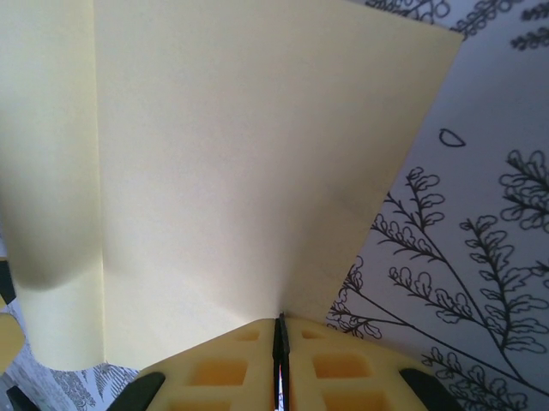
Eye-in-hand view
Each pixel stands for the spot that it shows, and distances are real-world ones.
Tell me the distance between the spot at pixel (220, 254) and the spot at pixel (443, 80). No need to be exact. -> About 7 centimetres
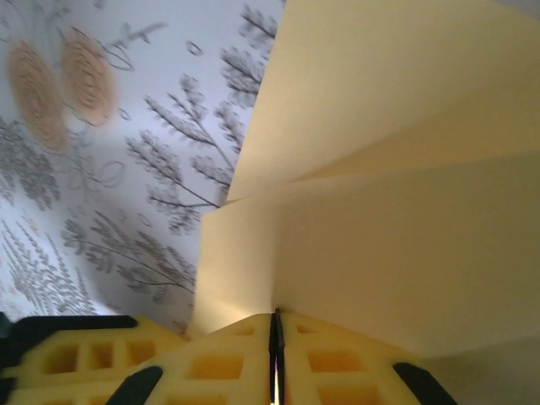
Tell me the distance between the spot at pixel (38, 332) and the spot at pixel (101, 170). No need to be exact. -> About 6 centimetres
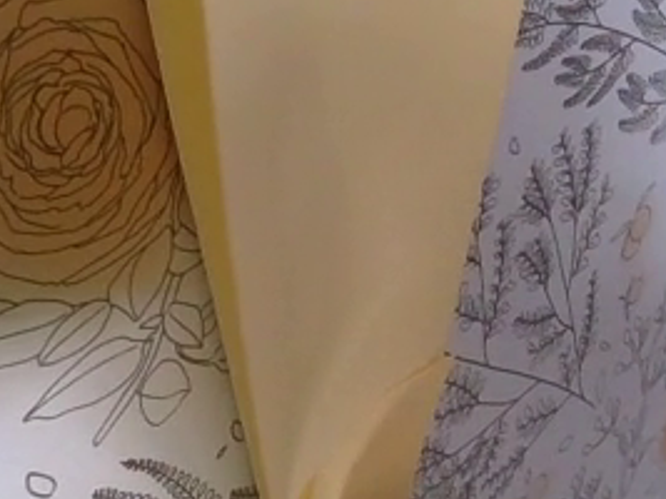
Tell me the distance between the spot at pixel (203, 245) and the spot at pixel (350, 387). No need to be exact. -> About 3 centimetres
